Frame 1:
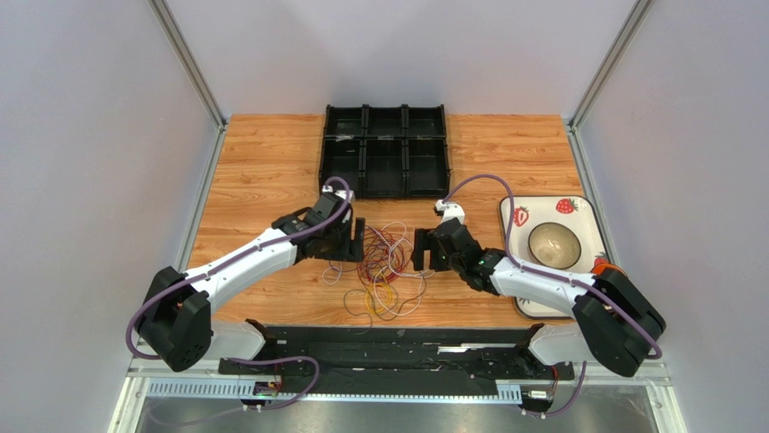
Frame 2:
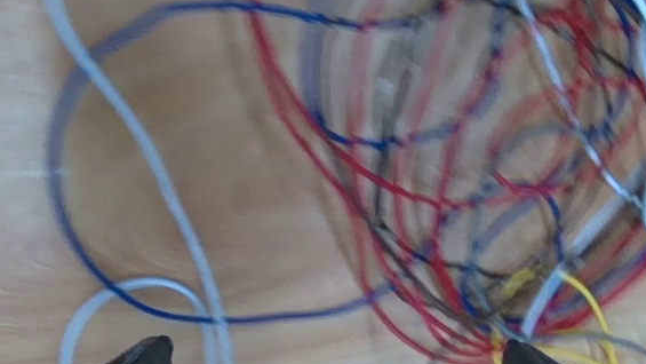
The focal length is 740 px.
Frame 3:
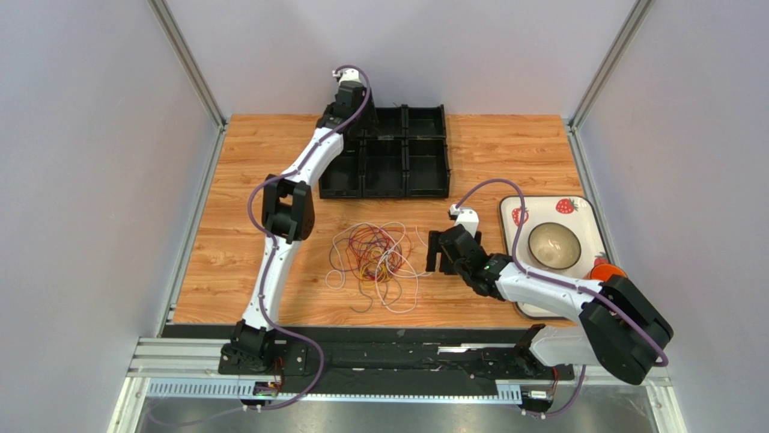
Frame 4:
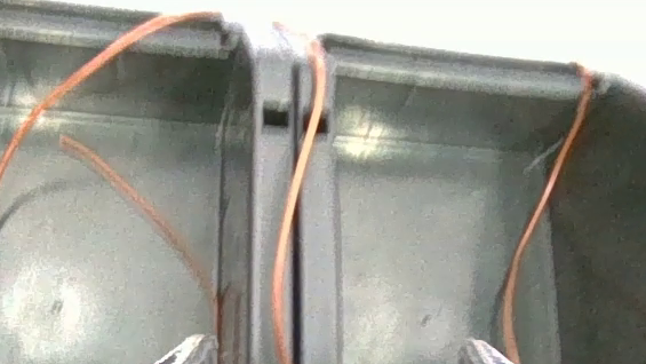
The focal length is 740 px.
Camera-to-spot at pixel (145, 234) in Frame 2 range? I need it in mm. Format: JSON {"answer_mm": 208}
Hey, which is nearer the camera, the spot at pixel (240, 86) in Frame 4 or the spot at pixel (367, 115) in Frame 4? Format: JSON {"answer": "spot at pixel (240, 86) in Frame 4"}
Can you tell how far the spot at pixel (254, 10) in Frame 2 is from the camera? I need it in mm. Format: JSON {"answer_mm": 199}
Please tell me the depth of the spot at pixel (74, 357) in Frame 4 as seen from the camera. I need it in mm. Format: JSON {"answer_mm": 228}
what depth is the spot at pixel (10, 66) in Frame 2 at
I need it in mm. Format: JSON {"answer_mm": 189}
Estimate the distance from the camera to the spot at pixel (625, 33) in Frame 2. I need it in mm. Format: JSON {"answer_mm": 223}
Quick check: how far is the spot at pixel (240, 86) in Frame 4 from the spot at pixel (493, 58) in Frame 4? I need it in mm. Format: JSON {"answer_mm": 94}
